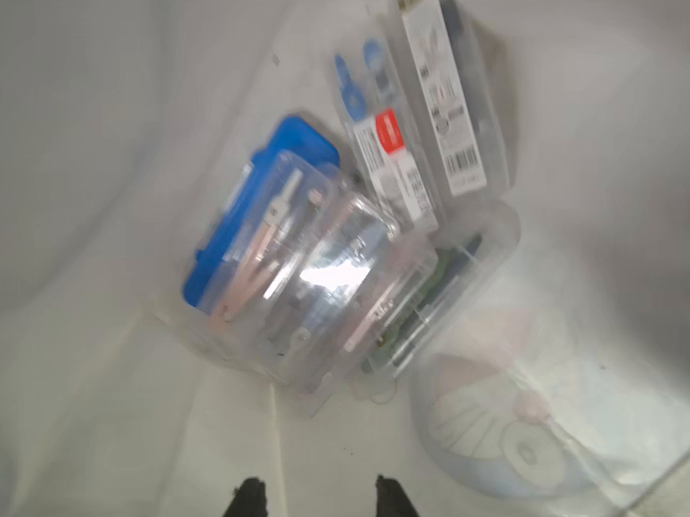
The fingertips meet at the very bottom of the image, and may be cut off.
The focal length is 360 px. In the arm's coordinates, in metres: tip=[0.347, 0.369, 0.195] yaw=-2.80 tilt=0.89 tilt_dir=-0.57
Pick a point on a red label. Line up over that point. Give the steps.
Red label: pixel (386, 125)
Going straight down, the gripper lands at: (467, 437)
Offset right in the image ~ -0.024 m
Offset up in the image ~ 0.169 m
Image right, in the arm's axes = (cos(yaw), sin(yaw)) = (cos(-2.80), sin(-2.80)) = (-0.942, -0.335)
Image up, in the arm's axes = (-sin(yaw), cos(yaw)) = (0.335, -0.942)
Move = offset right * image right + offset up * image up = -0.024 * (-0.942, -0.335) + 0.169 * (0.335, -0.942) = (0.079, -0.151) m
Target = tip + move = (0.347, 0.369) + (0.079, -0.151) = (0.426, 0.218) m
Distance to move = sqrt(0.079**2 + (-0.151)**2) = 0.170 m
Lined up before the move (within 0.02 m)? 0.170 >= 0.02, so no
